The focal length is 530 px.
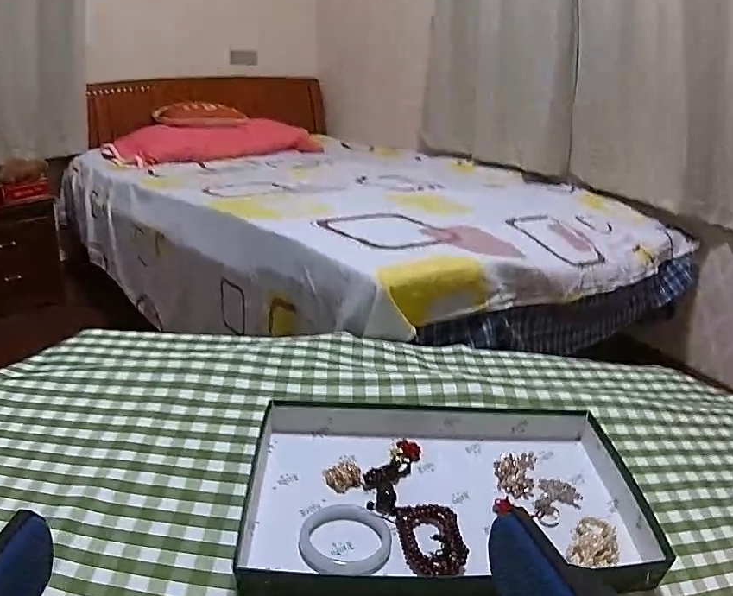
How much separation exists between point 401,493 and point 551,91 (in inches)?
72.02

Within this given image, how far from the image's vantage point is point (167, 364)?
1.957 ft

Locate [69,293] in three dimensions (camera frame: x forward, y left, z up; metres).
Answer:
(2.101, 1.305, 0.050)

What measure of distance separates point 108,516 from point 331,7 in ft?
10.047

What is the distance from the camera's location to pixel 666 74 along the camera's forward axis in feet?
4.807

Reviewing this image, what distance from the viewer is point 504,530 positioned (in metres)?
0.105

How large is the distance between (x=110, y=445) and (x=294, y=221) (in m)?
0.630

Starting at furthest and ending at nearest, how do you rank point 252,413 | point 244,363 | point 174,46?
point 174,46, point 244,363, point 252,413

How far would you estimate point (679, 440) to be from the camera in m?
0.527

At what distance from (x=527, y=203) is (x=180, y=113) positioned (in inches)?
61.72

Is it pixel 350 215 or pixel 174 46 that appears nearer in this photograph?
pixel 350 215

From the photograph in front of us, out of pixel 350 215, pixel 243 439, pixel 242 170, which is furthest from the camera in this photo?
pixel 242 170

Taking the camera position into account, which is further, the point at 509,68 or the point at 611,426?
the point at 509,68

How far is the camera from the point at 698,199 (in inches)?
59.50

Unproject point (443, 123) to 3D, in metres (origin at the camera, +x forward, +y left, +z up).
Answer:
(2.292, -0.361, 0.780)

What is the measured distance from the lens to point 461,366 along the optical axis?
2.296 ft

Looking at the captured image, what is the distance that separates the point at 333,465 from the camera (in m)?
0.454

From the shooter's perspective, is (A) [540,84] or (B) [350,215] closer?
(B) [350,215]

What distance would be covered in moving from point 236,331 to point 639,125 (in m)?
1.504

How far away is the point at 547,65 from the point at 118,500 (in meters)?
2.002

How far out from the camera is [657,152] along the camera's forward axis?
1570 mm

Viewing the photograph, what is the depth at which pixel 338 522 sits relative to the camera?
0.387 meters

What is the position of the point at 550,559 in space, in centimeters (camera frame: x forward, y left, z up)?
(9.0, -3.8, -4.8)
